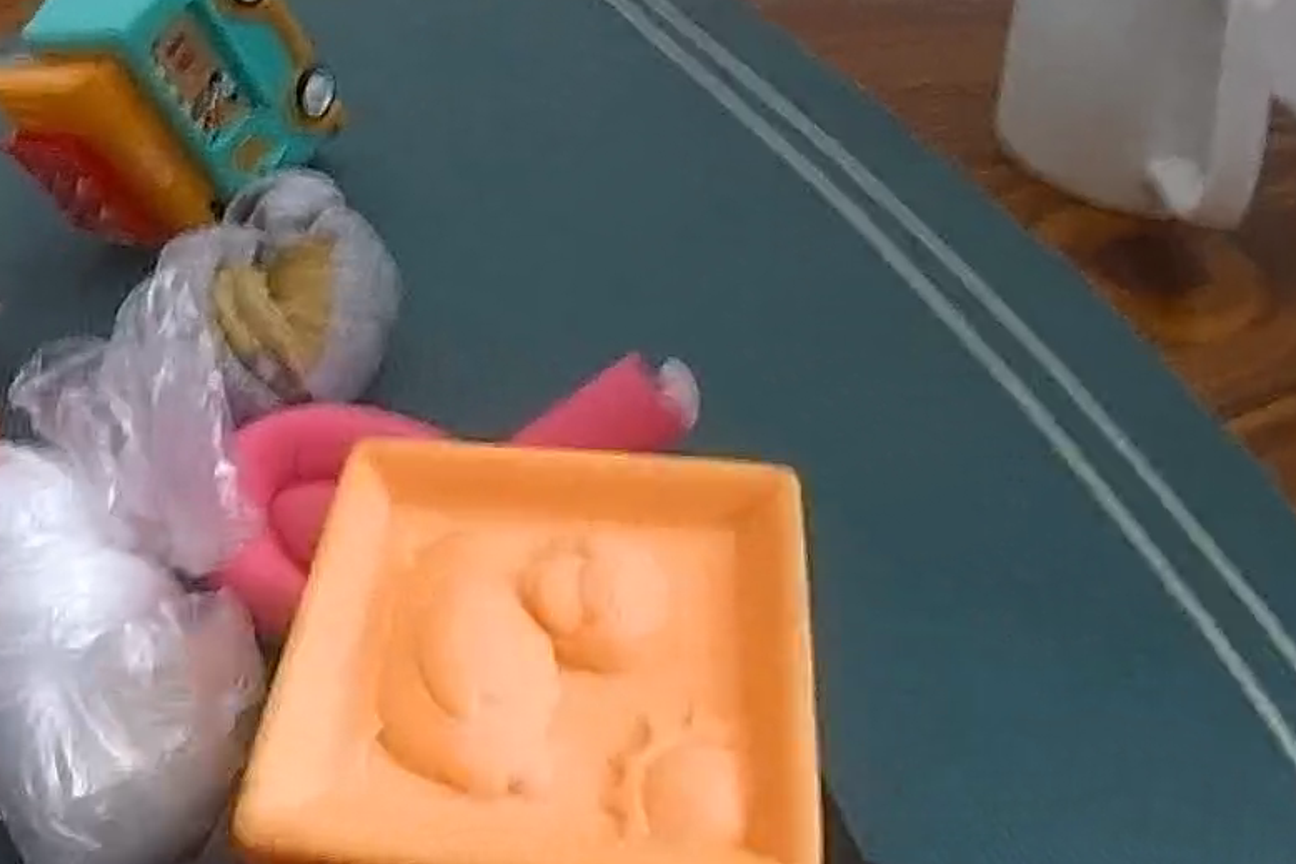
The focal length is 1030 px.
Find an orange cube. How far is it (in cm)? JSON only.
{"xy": [552, 718], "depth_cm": 9.9}
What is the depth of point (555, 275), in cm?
23.6
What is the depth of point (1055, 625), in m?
0.161
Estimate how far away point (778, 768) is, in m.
0.092
